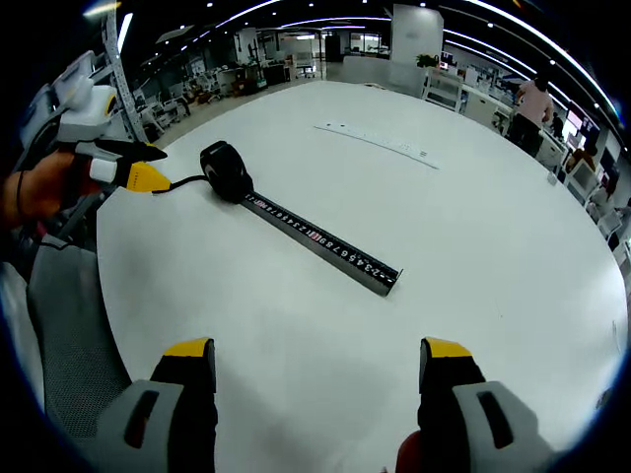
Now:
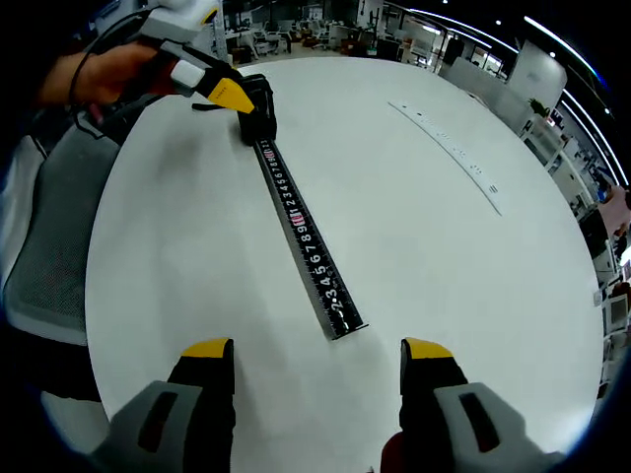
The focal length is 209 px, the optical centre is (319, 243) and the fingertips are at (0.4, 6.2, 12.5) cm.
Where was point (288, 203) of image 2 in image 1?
[301, 229]
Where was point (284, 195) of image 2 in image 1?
[294, 225]
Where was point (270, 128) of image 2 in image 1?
[247, 184]
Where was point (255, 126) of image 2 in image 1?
[233, 186]
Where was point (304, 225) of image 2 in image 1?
[322, 237]
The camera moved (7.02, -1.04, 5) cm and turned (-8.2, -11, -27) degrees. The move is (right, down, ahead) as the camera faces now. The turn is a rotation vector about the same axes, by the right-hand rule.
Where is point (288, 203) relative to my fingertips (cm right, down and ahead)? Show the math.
In image 1: (301, 229)
Lens distortion: small
Corrected for the turn = (301, 229) rotated by (8.2, 11, 27) degrees = (356, 202)
Disparity in x = 356 - 288 = 68 px
Pixels from centre = 356 - 319 = 37 px
Depth = (focal length * move right - pixels from centre * move ahead) / disparity = (209 * 7.02 - 37 * 5) / 68 = (1467.18 - 185) / 68 = 1282.18 / 68 = 18.9 cm
Right of the camera ~ -2.9 cm
Down from the camera ~ -3.7 cm
From the fingertips = (right, down, depth) - fingertips = (-2.9, -3.7, 18.9) - (0.4, 6.2, 12.5) = (-3.3, -9.9, 6.4) cm
If I closed now, would that point be between the fingertips? no
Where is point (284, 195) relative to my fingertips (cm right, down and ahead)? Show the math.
In image 1: (294, 225)
Lens distortion: small
Corrected for the turn = (294, 225) rotated by (8.2, 11, 27) degrees = (351, 195)
Disparity in x = 351 - 284 = 67 px
Pixels from centre = 351 - 319 = 32 px
Depth = (focal length * move right - pixels from centre * move ahead) / disparity = (209 * 7.02 - 32 * 5) / 67 = (1467.18 - 160) / 67 = 1307.18 / 67 = 19.5 cm
Right of the camera ~ -3.4 cm
Down from the camera ~ -4.7 cm
From the fingertips = (right, down, depth) - fingertips = (-3.4, -4.7, 19.5) - (0.4, 6.2, 12.5) = (-3.8, -10.9, 7.0) cm
If I closed now, would that point be between the fingertips? no
